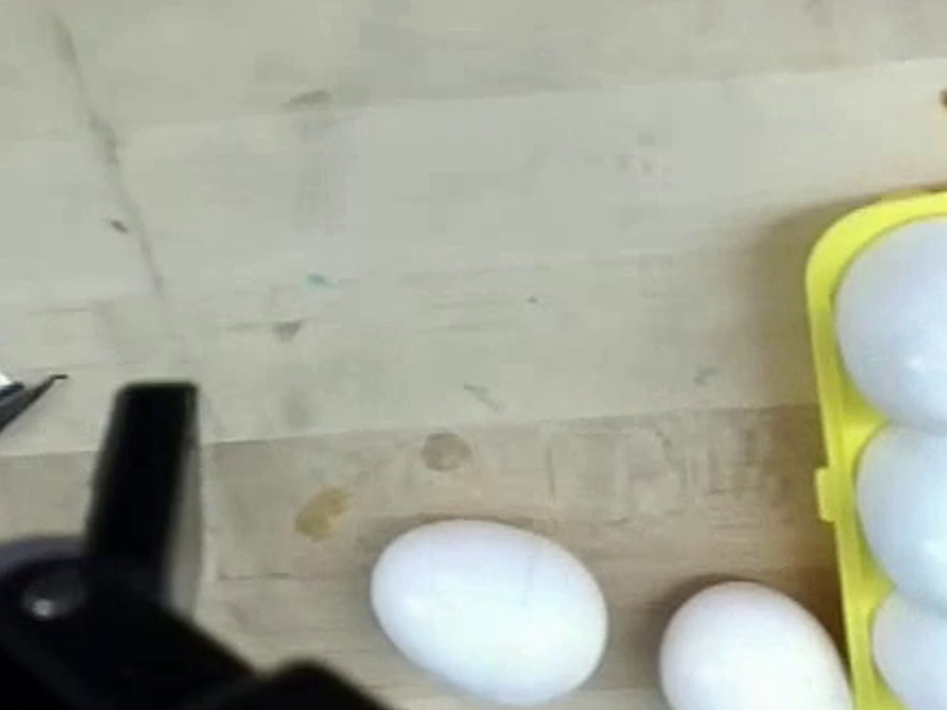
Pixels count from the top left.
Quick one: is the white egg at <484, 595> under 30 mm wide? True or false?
False.
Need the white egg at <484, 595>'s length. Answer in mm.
62
